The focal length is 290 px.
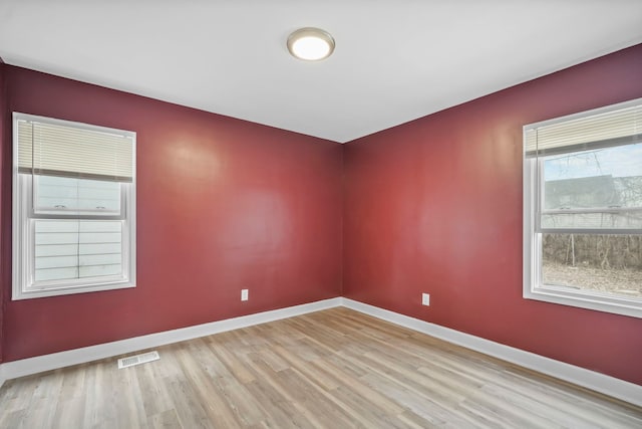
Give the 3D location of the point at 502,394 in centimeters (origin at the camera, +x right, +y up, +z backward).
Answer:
(132, -131, -214)

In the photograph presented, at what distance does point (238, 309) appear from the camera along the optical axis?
3512mm

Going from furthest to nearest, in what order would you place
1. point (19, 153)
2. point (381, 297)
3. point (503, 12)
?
point (381, 297), point (19, 153), point (503, 12)

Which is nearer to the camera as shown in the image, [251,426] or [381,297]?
[251,426]

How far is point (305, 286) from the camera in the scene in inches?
163

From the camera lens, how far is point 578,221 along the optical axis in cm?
237

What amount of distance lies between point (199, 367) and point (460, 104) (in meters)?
3.57

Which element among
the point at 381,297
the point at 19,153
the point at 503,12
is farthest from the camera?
the point at 381,297

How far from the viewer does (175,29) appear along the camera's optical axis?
1.94 m

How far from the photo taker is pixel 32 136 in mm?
2436

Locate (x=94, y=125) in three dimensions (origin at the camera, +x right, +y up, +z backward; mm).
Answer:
(-2060, 813, -2682)

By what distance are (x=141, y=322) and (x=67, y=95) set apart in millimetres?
2156

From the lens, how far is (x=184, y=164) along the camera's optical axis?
10.4ft

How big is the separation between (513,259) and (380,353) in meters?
1.50

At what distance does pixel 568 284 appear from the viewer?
2.45 meters

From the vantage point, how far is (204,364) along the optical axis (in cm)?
260

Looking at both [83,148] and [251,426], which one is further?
[83,148]

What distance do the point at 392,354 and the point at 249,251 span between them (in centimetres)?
198

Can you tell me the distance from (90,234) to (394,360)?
301cm

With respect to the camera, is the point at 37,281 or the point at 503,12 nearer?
the point at 503,12

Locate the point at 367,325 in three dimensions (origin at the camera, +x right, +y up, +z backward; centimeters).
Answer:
(57, -135, -362)

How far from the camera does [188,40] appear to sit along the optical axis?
2057mm

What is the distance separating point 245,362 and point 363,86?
2733mm
